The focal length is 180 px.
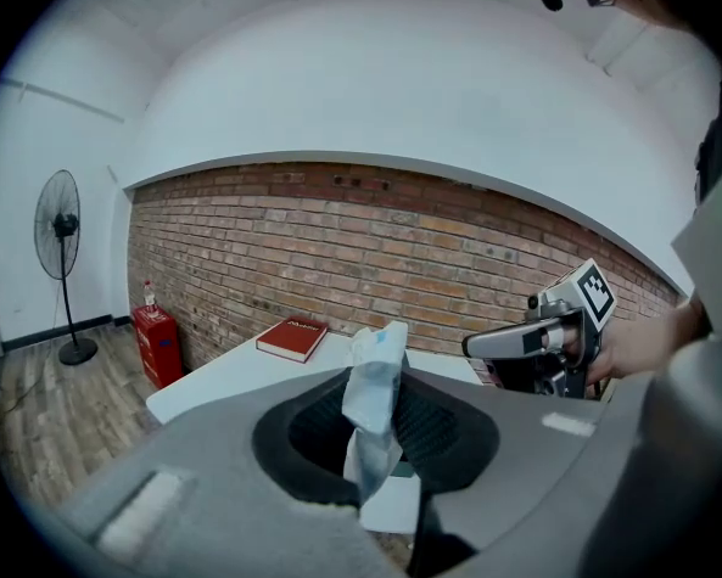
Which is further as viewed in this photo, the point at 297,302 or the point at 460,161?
the point at 297,302

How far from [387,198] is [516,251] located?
0.570m

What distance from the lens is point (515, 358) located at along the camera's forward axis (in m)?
0.147

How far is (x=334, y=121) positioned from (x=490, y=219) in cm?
69.7

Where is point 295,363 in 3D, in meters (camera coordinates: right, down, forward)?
(-0.199, 0.226, 0.522)

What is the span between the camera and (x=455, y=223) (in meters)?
0.629

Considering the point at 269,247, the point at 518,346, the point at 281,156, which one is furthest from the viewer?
the point at 269,247

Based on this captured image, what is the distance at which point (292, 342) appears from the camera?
22.58 inches

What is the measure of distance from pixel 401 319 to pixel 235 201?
98.2 cm

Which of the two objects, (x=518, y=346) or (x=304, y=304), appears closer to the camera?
(x=518, y=346)

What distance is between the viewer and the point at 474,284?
2.135 feet

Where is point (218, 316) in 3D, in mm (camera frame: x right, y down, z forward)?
(-804, 165, 891)

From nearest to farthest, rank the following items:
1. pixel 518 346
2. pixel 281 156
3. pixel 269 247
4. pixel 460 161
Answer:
pixel 518 346
pixel 460 161
pixel 281 156
pixel 269 247

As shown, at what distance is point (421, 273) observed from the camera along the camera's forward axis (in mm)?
679

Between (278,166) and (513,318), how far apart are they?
1247 mm

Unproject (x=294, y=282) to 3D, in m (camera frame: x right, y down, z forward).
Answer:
(-0.291, -0.025, 0.773)

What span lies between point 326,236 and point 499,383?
705mm

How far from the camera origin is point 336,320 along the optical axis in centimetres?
76.2

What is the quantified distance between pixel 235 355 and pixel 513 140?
3.798ft

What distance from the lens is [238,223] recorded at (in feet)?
2.588

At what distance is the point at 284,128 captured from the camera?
0.542m

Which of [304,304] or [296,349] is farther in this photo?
[304,304]

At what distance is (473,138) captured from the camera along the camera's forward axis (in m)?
0.440
